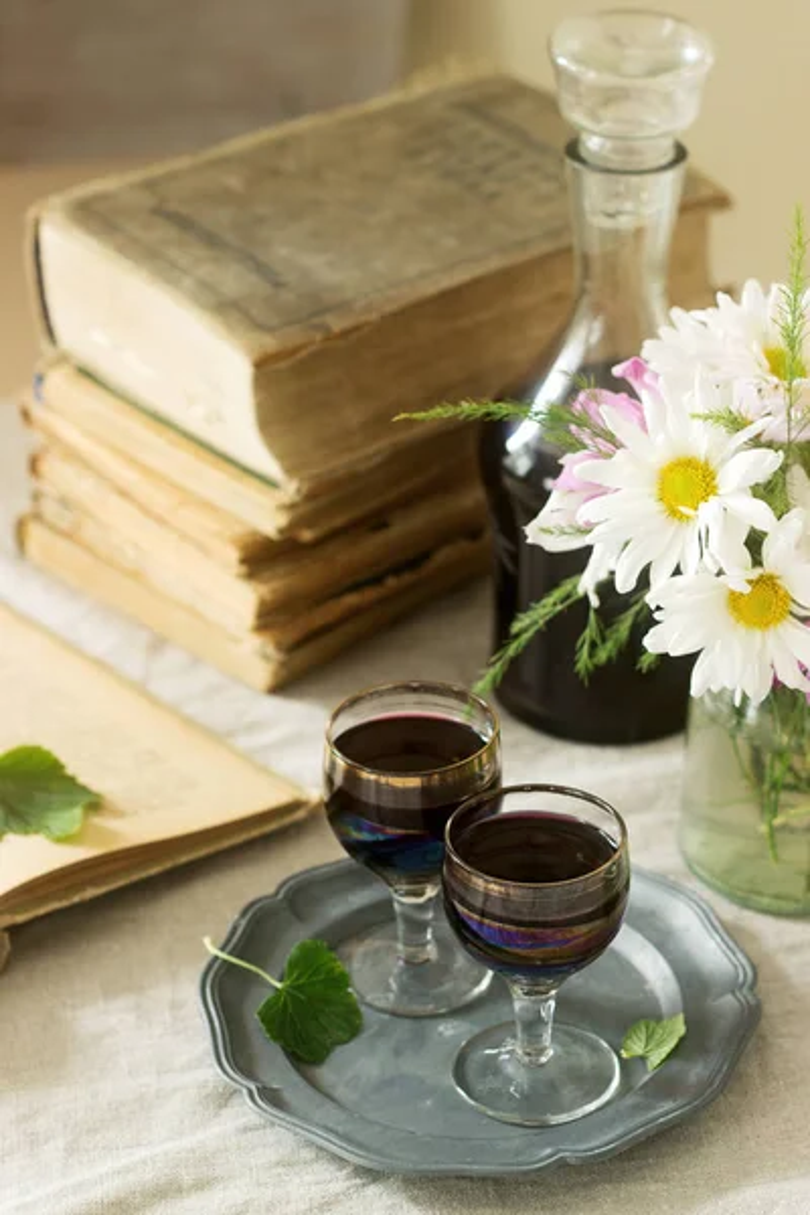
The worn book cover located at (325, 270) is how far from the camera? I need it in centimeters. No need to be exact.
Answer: 107
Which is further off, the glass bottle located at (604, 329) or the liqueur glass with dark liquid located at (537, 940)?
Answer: glass bottle
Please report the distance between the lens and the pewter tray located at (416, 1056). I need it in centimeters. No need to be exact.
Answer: 90
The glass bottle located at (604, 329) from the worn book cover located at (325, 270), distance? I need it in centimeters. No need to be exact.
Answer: 12
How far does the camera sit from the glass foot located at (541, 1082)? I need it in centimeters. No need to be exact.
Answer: 88
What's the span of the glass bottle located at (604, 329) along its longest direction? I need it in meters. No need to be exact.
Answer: 0.25
